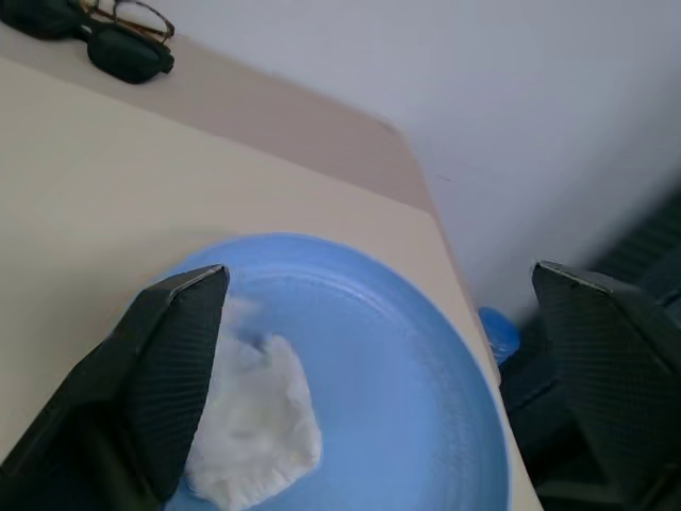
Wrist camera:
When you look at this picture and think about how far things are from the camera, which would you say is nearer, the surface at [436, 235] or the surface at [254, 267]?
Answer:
The surface at [254, 267]
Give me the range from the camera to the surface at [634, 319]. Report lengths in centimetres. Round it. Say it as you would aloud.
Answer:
Seven centimetres
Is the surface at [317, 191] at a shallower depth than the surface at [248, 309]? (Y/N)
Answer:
N
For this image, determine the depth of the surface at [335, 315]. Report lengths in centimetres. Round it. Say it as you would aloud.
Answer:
Twenty-five centimetres
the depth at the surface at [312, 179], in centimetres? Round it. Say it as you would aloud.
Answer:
Forty centimetres
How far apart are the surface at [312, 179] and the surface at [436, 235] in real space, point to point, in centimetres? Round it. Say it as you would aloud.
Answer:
Fourteen centimetres
